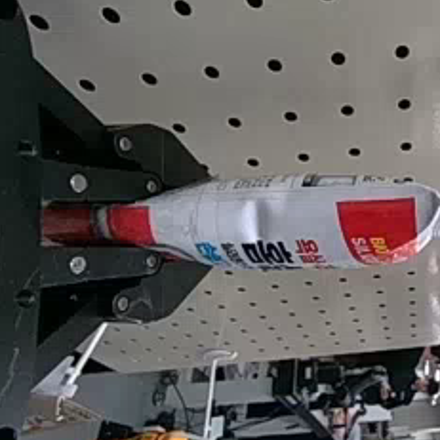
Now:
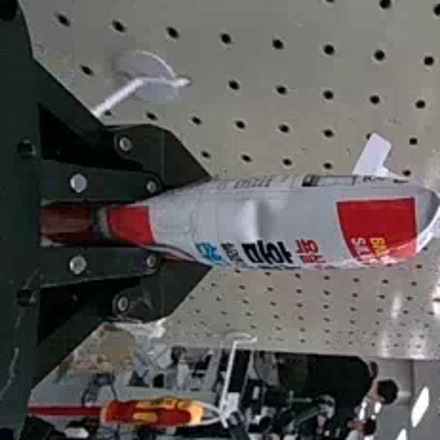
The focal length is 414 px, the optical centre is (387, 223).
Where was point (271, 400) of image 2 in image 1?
[325, 378]
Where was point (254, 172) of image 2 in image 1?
hidden
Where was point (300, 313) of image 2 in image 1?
[267, 324]
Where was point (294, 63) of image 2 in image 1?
[80, 45]
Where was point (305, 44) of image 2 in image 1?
[77, 14]
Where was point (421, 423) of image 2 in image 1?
out of view
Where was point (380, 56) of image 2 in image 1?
[189, 8]
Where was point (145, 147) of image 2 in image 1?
on the gripper
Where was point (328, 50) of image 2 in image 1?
[113, 15]
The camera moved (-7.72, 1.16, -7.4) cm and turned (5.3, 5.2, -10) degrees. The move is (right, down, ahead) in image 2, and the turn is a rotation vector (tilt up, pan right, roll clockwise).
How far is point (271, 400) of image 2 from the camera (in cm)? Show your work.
Match in image 1: (325, 378)
Lens distortion: small
Corrected for the turn = (325, 378) rotated by (-5.3, -5.2, 10) degrees = (252, 410)
Parallax in x = 252 - 271 = -19 px
Pixels from centre = 252 - 387 = -135 px
Depth = (focal length * move right - pixels from centre * move ahead) / parallax = (414 * (-7.72) - (-135) * (-7.4)) / (-19) = (-3196.08 - 999) / (-19) = -4195.08 / (-19) = 220.8 cm
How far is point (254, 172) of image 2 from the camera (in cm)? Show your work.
Match in image 1: hidden, so can't triangulate
Depth: about 30.7 cm
